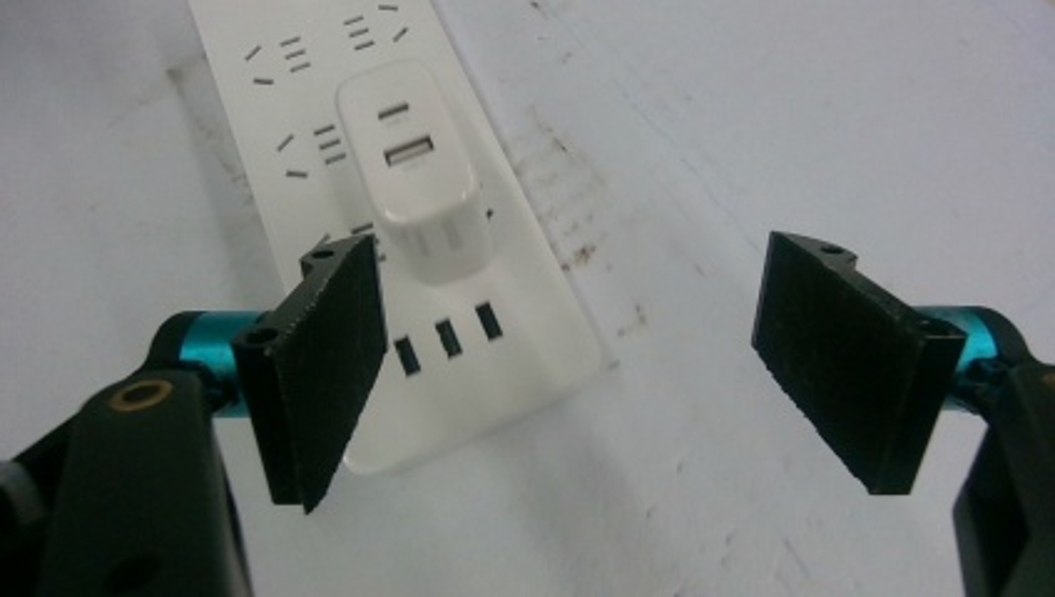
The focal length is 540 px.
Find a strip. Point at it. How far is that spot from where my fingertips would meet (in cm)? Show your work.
Where the fingertips would meet: at (569, 329), depth ≈ 11.2 cm
Strip: at (498, 374), depth ≈ 16.9 cm
Forward = object depth − fingertip depth = 16.9 − 11.2 = 5.7 cm
Right of the fingertips ≈ -1.8 cm
Down from the fingertips ≈ 1.7 cm
Total distance = √(forward² + right² + down²) = √(5.7² + (-1.8)² + 1.7²) = 6.2 cm
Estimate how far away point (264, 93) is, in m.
0.197
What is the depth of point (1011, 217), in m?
0.223
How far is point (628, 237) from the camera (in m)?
0.216
